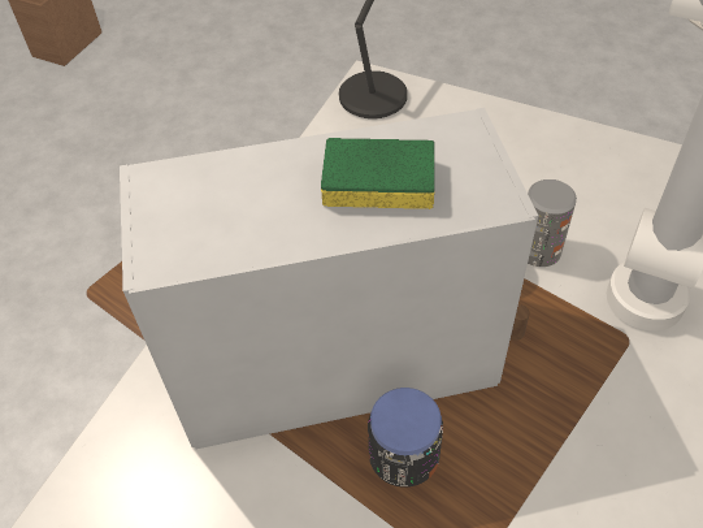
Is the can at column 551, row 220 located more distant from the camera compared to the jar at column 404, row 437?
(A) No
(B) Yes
(B) Yes
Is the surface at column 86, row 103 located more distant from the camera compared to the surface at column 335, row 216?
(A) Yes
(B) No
(A) Yes
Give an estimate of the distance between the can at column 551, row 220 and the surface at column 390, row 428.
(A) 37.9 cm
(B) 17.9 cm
(A) 37.9 cm
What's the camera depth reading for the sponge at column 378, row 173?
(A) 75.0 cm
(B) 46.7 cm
(A) 75.0 cm
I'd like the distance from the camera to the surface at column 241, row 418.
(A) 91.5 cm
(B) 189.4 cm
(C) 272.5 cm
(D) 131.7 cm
(A) 91.5 cm
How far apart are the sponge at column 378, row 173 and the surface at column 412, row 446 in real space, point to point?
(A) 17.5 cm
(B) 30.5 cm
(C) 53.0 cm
(B) 30.5 cm
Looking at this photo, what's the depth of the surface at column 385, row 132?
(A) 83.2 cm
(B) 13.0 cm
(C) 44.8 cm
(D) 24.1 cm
(A) 83.2 cm
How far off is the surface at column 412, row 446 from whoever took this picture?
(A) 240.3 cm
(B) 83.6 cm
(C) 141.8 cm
(B) 83.6 cm
